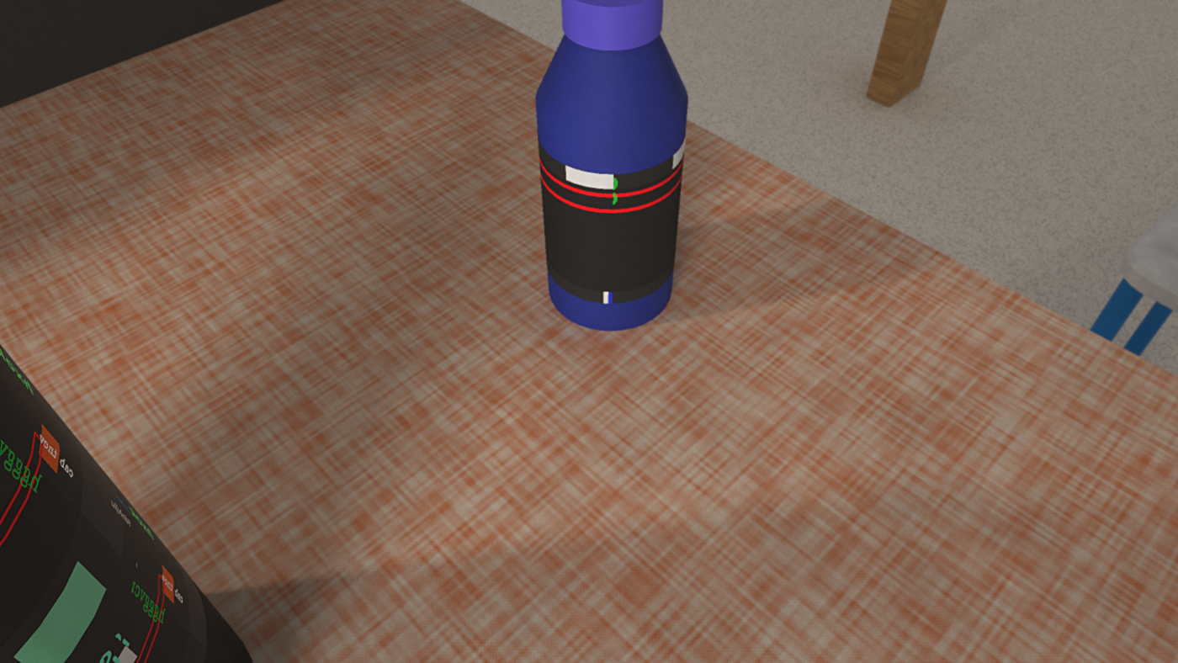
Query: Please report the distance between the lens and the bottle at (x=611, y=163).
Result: 254mm
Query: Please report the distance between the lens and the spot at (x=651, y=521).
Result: 257mm
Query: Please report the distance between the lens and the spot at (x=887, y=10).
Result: 2313mm
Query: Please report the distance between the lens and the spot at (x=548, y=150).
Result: 264mm
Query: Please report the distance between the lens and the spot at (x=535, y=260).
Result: 338mm
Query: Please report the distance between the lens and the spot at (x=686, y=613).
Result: 236mm
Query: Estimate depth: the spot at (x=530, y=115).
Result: 409mm
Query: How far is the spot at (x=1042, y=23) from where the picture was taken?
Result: 2249mm
